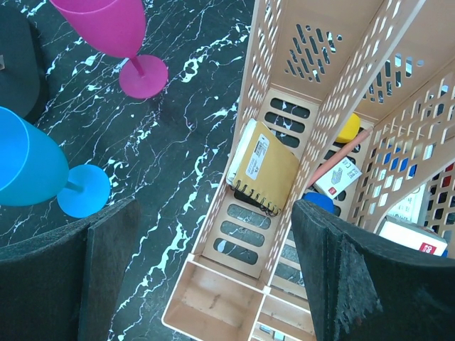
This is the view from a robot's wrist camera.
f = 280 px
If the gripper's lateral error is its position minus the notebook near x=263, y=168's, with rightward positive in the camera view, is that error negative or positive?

negative

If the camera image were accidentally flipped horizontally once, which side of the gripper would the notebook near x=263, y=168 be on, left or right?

left

